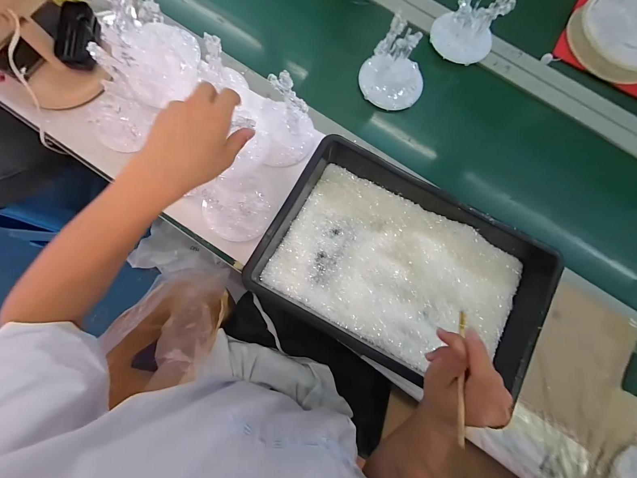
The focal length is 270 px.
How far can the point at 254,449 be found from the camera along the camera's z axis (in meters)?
0.261

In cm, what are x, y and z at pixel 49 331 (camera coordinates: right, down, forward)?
(-28.1, 9.7, 28.3)

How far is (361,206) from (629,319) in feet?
1.639

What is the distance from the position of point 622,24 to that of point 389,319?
712 millimetres

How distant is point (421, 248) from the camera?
44.8 cm

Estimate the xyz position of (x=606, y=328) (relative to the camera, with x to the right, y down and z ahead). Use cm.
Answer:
(50.1, 15.6, 47.1)

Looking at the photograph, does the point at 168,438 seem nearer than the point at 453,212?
Yes

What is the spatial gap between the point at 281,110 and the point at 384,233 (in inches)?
11.42

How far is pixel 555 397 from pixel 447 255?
1.431ft

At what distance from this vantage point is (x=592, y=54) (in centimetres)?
56.1

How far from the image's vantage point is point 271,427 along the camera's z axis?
301 mm

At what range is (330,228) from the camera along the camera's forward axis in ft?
1.592

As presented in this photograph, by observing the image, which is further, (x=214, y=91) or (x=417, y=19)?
(x=417, y=19)

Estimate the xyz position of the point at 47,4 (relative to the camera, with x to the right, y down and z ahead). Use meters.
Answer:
(-0.534, -0.461, 0.532)

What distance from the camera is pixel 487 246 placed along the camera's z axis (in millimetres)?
460

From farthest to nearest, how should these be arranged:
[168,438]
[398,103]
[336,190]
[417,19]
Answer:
[417,19] → [398,103] → [336,190] → [168,438]

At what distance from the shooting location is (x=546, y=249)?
40.3 centimetres

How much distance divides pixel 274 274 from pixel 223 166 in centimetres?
18.8

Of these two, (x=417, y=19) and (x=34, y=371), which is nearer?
(x=34, y=371)

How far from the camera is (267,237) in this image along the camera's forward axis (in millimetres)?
397

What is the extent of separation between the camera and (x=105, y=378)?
0.998 ft

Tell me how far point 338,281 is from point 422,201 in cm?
19.7

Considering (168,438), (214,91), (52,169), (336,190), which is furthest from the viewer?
(52,169)
